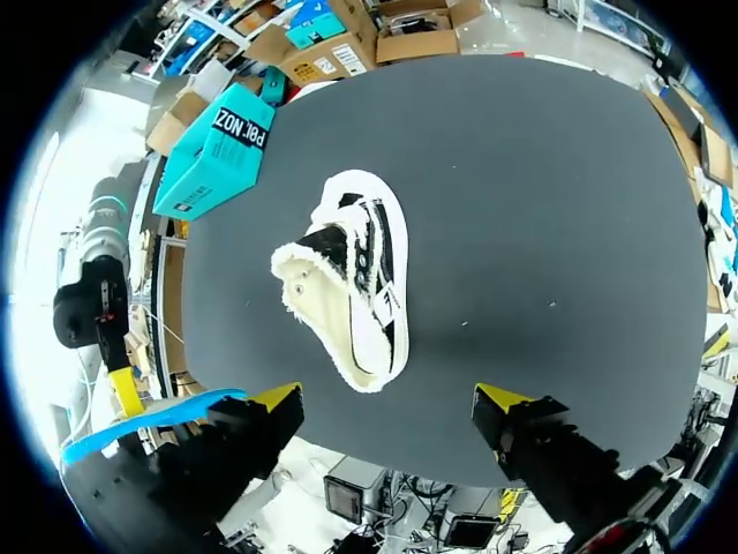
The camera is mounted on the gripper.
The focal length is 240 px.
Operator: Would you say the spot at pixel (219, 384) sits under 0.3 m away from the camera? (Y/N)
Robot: N
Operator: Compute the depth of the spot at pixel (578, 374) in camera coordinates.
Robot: 0.202 m
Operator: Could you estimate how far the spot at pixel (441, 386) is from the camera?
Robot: 0.265 m
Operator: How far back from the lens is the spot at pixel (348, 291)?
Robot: 0.195 m
